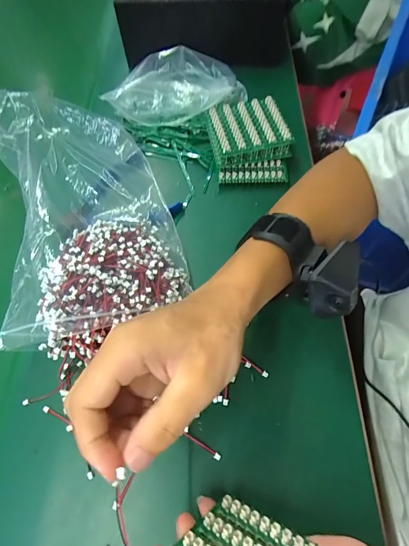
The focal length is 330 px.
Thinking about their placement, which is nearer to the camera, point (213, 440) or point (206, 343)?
point (206, 343)

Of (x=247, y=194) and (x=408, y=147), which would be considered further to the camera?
(x=247, y=194)

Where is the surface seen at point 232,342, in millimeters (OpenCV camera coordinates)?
(16, 40, 189)

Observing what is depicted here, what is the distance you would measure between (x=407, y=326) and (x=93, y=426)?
37.2cm

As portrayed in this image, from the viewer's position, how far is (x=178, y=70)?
0.419 meters

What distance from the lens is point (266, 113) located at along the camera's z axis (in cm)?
39.5

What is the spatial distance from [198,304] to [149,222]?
0.173 metres

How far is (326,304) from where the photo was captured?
21.8 cm

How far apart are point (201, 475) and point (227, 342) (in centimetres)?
14.2

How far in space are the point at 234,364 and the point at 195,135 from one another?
0.333 meters

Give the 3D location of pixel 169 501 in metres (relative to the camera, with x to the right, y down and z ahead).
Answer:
(-0.027, 0.176, 0.250)

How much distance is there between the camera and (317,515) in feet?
0.797

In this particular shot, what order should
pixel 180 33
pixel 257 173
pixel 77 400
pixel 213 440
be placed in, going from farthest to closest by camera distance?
pixel 180 33 → pixel 257 173 → pixel 213 440 → pixel 77 400

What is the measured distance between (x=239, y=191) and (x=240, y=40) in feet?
1.162

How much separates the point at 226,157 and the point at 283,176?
0.226ft

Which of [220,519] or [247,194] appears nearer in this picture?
[220,519]

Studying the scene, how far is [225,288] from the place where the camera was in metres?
0.212

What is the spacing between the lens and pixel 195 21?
544mm

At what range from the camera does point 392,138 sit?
270 millimetres

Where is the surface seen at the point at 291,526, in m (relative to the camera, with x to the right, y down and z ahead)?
(0.065, 0.188, 0.241)

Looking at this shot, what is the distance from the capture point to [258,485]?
256 millimetres

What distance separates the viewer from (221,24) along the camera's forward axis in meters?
0.541

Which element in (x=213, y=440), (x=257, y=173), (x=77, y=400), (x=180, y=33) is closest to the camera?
(x=77, y=400)
